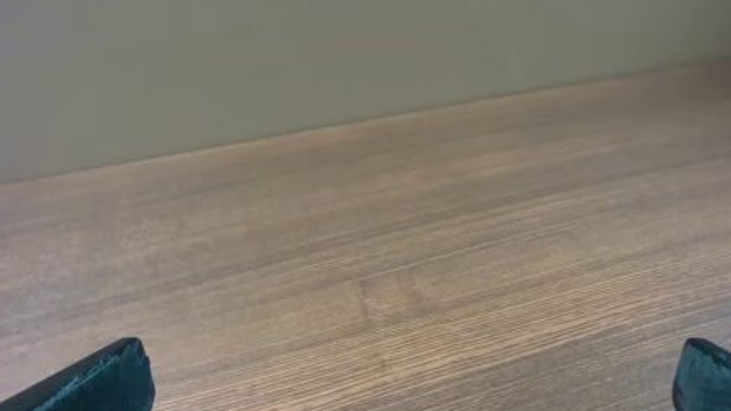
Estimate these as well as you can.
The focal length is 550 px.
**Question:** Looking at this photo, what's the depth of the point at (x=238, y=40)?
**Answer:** 21.7 inches

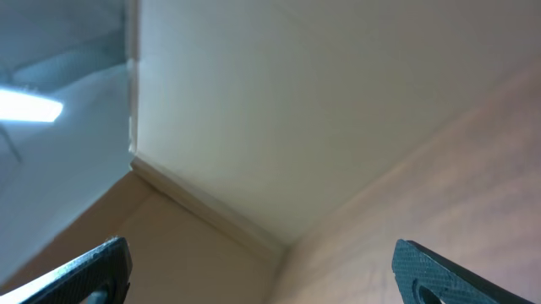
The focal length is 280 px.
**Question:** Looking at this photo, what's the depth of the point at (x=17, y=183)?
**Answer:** 80.1 inches

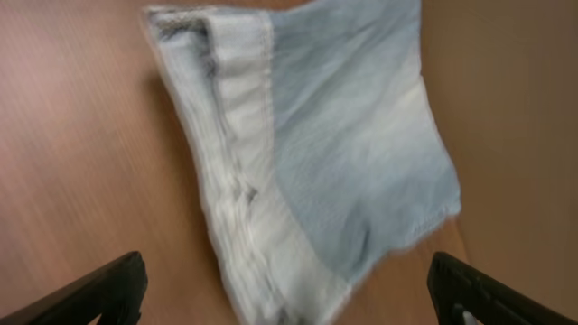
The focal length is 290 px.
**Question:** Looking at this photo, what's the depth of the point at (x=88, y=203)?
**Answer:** 6.0 inches

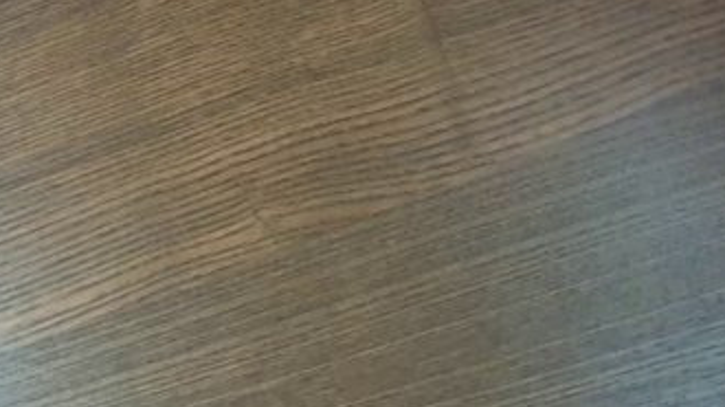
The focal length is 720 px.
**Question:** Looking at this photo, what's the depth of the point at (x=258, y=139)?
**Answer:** 9.5 inches

